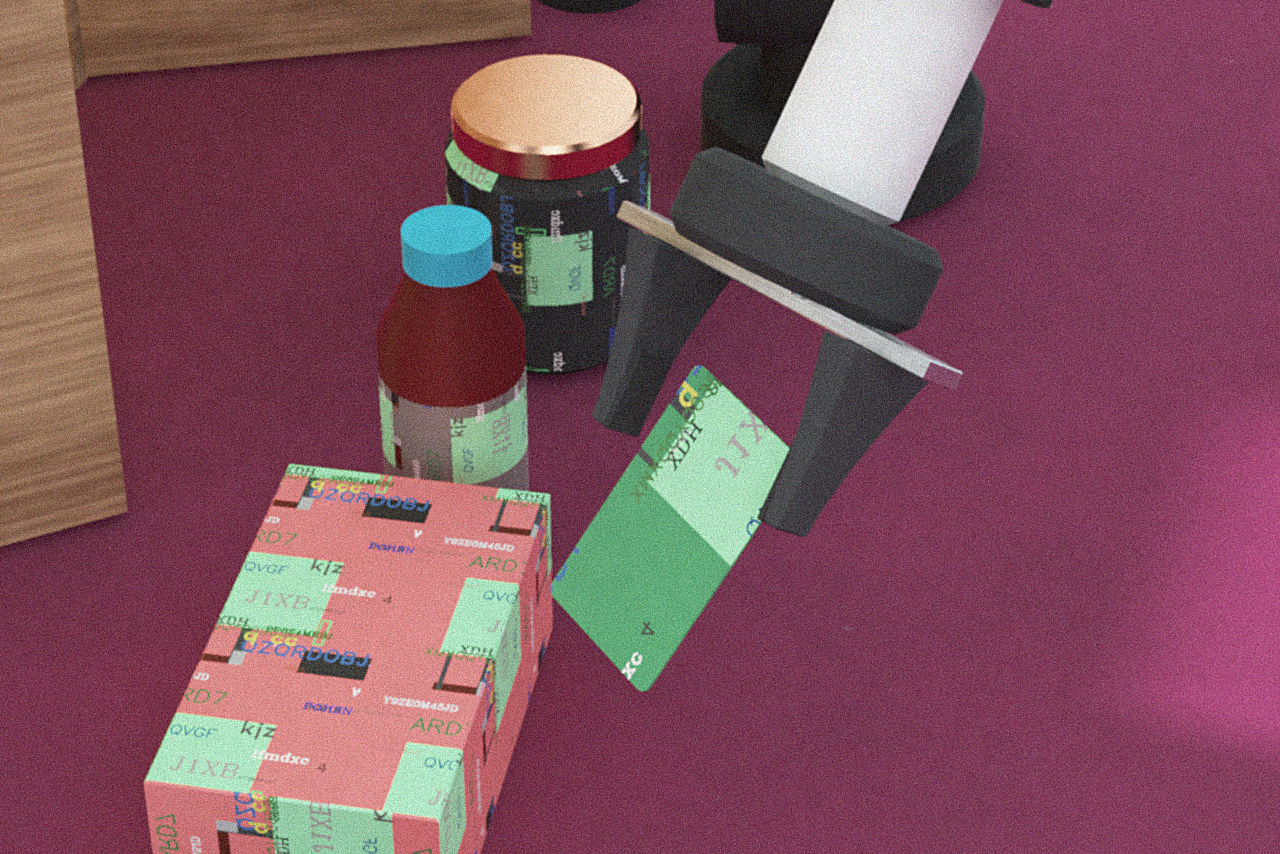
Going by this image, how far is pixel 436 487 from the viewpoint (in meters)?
1.023

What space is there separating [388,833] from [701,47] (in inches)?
22.47

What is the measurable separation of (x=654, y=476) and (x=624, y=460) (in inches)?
8.57

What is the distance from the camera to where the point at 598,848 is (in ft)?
3.184

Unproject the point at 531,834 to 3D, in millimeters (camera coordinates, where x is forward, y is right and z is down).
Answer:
(976, -35, 131)

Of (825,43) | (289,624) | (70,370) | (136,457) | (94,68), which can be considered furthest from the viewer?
(94,68)

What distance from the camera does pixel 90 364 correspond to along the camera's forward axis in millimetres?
1061

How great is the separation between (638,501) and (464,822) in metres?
0.114

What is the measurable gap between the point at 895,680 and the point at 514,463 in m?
0.151

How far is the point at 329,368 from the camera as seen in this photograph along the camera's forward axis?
1181mm

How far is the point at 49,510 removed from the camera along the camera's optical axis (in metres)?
1.089

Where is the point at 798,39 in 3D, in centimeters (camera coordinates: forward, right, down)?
(123.5, 6.4, -15.7)

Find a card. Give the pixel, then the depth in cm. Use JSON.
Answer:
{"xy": [671, 528], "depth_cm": 90.8}

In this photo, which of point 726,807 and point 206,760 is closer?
point 206,760

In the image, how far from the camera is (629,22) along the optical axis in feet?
4.592

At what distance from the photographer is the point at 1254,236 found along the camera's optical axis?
1.257 metres

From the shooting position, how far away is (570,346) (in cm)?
116.3

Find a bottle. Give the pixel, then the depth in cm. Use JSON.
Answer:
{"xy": [452, 359], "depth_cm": 101.5}
